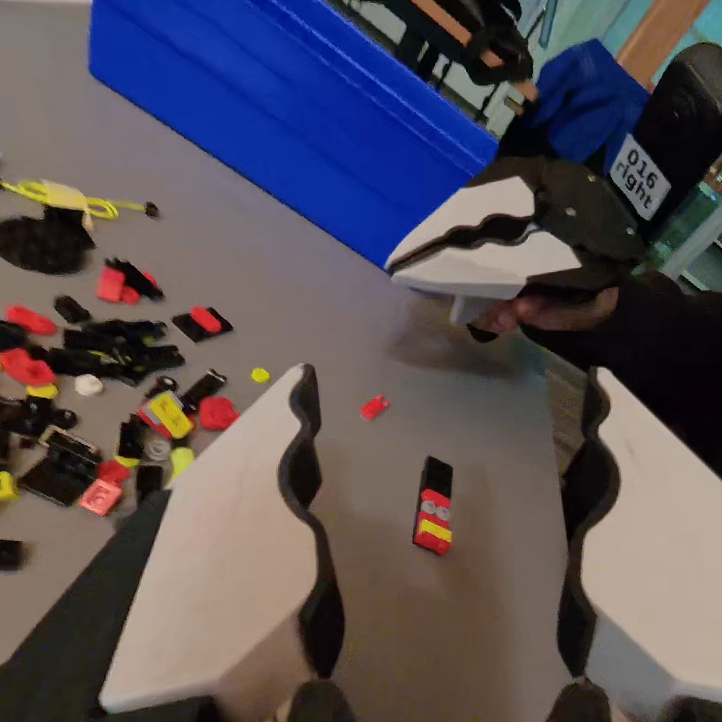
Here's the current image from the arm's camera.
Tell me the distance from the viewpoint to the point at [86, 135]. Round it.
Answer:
36 centimeters.
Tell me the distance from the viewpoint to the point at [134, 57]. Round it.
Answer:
40 centimeters.
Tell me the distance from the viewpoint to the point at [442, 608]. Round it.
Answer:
21 centimeters.
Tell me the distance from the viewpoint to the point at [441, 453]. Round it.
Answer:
29 centimeters.
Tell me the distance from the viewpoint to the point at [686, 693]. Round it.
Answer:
5 centimeters.
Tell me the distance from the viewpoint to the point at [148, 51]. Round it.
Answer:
40 centimeters.
